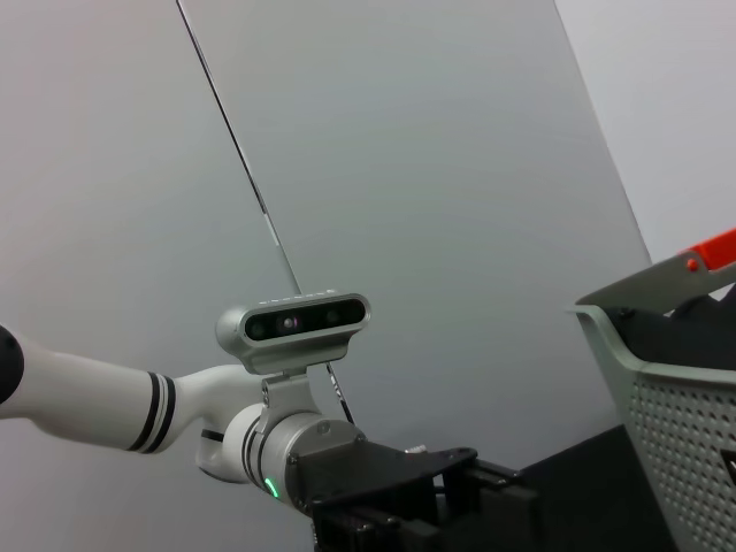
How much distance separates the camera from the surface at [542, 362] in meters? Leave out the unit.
0.799

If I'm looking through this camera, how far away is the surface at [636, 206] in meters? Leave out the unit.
0.805

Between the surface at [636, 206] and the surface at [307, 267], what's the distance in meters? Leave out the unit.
0.383

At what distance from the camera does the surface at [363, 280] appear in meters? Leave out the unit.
0.760

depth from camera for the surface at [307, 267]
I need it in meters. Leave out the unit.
0.748

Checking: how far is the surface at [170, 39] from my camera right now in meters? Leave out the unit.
0.718

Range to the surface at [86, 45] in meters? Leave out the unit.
0.702

